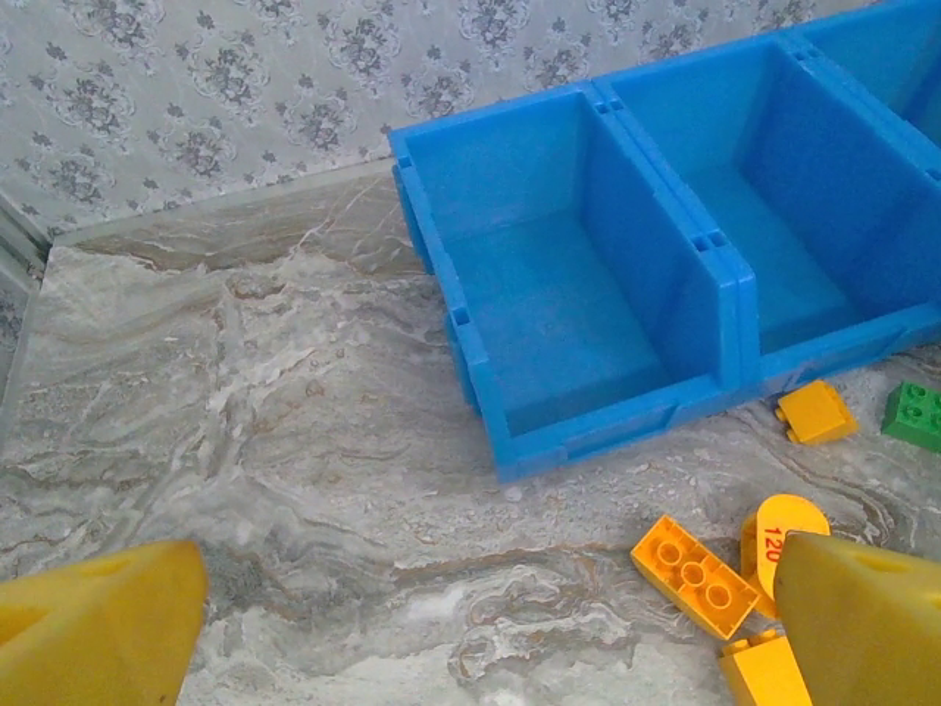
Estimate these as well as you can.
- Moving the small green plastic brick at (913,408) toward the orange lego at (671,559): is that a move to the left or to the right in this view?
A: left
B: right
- A
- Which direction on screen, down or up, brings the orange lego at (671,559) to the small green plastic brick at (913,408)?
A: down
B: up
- B
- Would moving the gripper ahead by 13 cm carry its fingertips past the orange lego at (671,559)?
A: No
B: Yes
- A
